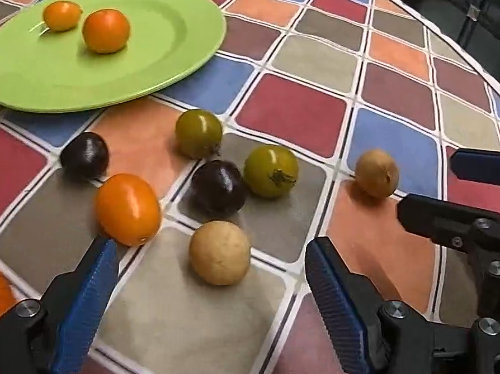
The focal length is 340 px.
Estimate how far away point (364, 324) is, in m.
0.070
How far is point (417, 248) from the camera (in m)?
0.163
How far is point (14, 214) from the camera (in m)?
0.169
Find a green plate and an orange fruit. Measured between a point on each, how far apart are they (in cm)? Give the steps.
Green plate: at (160, 63), depth: about 24.8 cm
Orange fruit: at (127, 208), depth: about 14.9 cm
Offset in the image plane: about 9.1 cm
Depth offset = 24.8 - 14.9 = 9.9 cm
Straight-line distance = sqrt(offset in the image plane^2 + depth offset^2) = sqrt(9.1^2 + 9.9^2) = 13.4 cm
